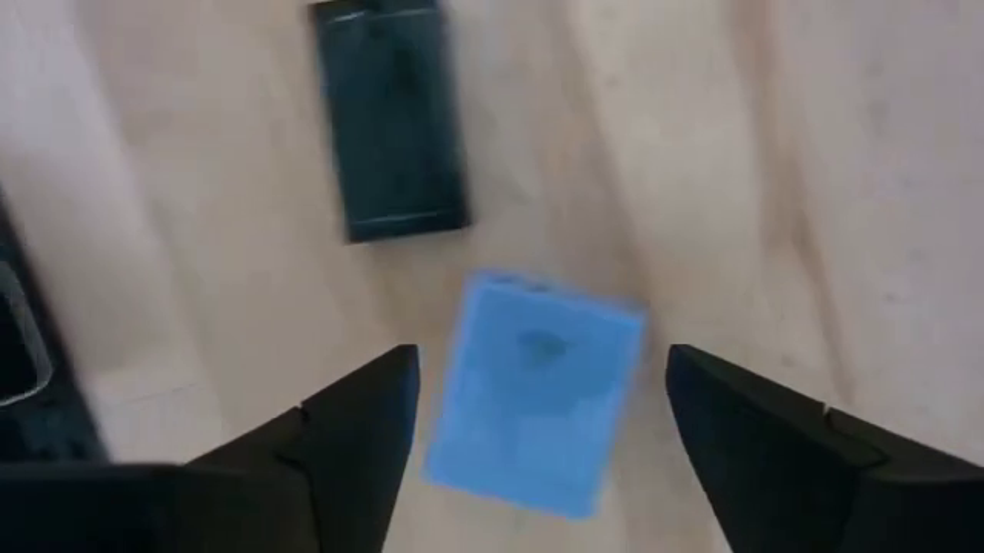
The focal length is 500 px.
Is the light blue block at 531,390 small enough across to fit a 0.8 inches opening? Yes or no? No.
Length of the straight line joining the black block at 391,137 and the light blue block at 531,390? The Euclidean distance from the black block at 391,137 to the light blue block at 531,390 measures 2.7 inches.
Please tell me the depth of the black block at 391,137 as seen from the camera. The z-distance from the camera to the black block at 391,137 is 4.7 inches.
